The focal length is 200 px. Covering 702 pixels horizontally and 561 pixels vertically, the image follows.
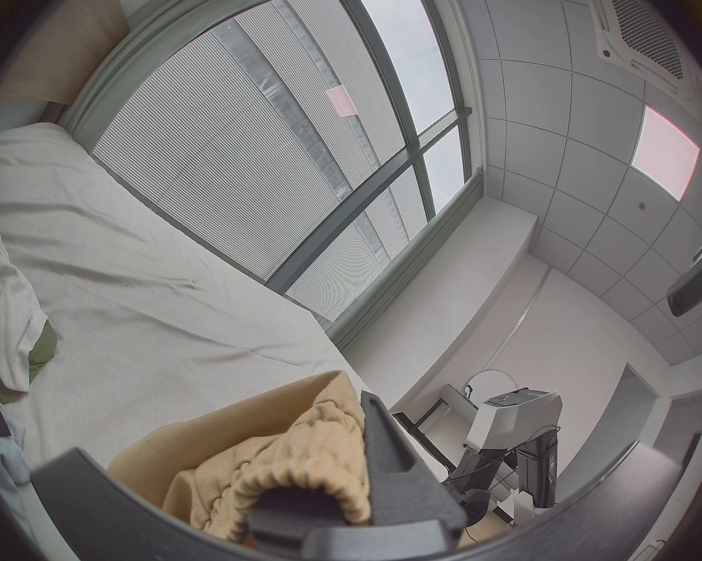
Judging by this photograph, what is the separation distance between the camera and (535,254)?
227.2cm

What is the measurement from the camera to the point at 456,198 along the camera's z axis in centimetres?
199.4

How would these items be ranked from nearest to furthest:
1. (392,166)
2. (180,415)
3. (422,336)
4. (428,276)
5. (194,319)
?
(180,415)
(194,319)
(392,166)
(422,336)
(428,276)

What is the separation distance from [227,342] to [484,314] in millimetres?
2554

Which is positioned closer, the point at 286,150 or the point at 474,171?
the point at 286,150

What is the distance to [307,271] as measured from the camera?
1.46m

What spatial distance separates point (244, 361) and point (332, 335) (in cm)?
136.2

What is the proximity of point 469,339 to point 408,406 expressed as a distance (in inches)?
43.42

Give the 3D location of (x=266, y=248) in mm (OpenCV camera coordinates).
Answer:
(-563, -214, 1287)

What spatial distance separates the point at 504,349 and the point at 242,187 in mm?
2982

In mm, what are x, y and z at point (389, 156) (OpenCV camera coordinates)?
(307, -1011, 1489)

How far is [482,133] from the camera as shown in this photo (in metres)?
1.60

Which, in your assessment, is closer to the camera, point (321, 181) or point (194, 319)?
point (194, 319)

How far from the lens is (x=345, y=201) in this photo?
147.2 centimetres

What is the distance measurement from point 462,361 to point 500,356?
19.01 inches

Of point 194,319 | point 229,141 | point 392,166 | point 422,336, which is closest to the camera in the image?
point 194,319

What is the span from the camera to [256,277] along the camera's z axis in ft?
4.38

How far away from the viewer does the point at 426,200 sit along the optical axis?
1876mm

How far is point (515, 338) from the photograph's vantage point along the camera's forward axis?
6.578ft

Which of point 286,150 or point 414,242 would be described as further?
point 414,242

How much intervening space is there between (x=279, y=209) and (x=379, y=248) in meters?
0.93

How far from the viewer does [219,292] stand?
678 millimetres

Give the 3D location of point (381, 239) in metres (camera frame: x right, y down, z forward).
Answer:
(0.266, -0.364, 1.766)
